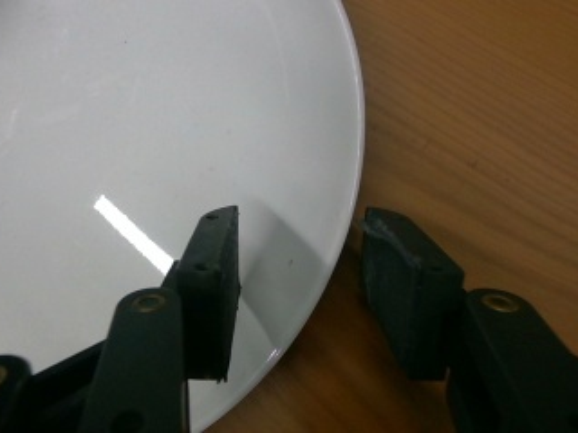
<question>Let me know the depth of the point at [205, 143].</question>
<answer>122 mm.</answer>
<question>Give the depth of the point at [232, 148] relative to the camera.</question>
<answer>120 mm.</answer>
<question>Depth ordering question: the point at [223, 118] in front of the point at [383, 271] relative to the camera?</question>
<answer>No.</answer>
